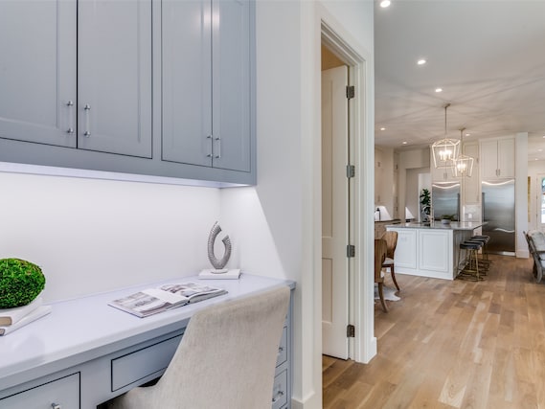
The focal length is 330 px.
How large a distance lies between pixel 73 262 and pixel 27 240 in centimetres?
20

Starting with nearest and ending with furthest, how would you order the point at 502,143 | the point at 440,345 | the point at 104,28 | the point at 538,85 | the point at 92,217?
1. the point at 104,28
2. the point at 92,217
3. the point at 440,345
4. the point at 538,85
5. the point at 502,143

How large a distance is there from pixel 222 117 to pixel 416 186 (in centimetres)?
1001

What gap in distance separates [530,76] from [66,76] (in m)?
5.57

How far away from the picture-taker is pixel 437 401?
80.8 inches

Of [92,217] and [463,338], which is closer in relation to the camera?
[92,217]

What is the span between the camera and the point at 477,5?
2.95m

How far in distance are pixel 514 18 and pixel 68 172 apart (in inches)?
158

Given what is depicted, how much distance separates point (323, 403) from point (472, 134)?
804cm

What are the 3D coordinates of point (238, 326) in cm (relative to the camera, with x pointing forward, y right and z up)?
(103, -11, -38)

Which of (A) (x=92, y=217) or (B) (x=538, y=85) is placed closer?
(A) (x=92, y=217)

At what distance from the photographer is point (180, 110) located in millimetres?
1544

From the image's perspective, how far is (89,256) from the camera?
5.07 feet

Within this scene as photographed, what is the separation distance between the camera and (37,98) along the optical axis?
3.63ft

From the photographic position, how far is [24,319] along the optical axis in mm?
1131

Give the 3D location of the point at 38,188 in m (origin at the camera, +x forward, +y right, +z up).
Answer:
(1.41, -0.98, 0.07)

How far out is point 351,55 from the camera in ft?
8.06

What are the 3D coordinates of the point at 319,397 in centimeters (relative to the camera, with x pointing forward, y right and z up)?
(189, 27, -112)

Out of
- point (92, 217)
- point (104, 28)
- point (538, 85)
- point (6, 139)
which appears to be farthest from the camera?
point (538, 85)

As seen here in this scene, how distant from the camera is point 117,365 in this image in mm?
1072

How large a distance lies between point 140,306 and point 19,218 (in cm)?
60

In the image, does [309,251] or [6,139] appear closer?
[6,139]

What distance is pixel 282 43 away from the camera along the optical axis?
1844mm
